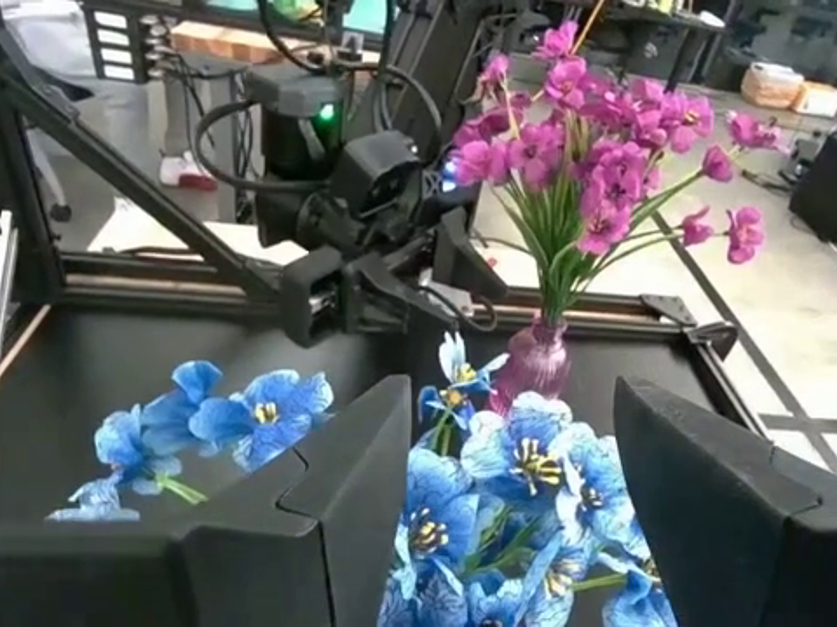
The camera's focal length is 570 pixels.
Query: Quick one, camera's view: which side of the magenta blossom at pixel (745, 232) is closer to the gripper, right or left?
Result: left
Query: For 'the gripper does not have the magenta blossom at pixel (745, 232) on its ___ side' to be accurate in the camera view, which word goes in the blank, left or right?
Result: left
Query: If each object's y is its pixel distance from the top edge of the image, which is nearer zero, the magenta blossom at pixel (745, 232) or the pink vase at pixel (536, 368)?
Result: the magenta blossom
